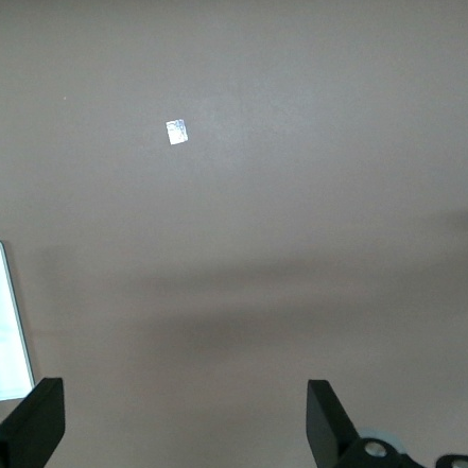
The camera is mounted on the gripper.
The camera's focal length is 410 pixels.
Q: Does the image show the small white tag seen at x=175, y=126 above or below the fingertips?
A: above
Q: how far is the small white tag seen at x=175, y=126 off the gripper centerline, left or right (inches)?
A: left 1.6
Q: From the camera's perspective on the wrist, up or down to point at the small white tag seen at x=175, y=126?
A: up
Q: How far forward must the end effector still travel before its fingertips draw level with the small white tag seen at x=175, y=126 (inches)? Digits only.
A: 16.0
